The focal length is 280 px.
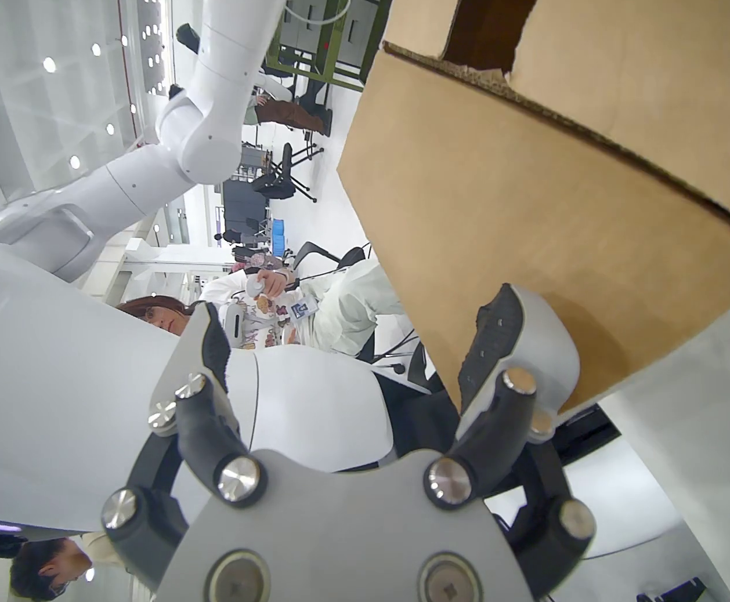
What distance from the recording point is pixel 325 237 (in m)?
2.969

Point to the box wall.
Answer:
(516, 197)

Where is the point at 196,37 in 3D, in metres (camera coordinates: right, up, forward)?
(-1.638, 2.553, 2.322)

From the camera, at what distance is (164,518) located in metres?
0.060

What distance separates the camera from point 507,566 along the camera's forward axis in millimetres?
48

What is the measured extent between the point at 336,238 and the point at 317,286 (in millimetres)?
1732

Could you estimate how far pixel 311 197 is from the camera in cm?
331.7

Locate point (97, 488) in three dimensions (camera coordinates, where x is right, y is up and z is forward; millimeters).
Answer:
(-233, -164, 217)

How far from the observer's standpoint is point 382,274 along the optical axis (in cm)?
73.3

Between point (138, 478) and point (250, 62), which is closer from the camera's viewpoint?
point (138, 478)

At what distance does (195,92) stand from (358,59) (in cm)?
163.9

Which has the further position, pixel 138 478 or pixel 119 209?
pixel 119 209

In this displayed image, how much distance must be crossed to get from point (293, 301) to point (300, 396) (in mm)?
745

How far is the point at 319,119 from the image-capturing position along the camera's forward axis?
8.751 ft

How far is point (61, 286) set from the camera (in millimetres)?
273

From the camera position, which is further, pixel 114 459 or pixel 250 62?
pixel 250 62

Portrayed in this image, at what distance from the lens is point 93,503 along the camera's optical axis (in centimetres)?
21.6

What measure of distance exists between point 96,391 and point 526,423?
336 millimetres
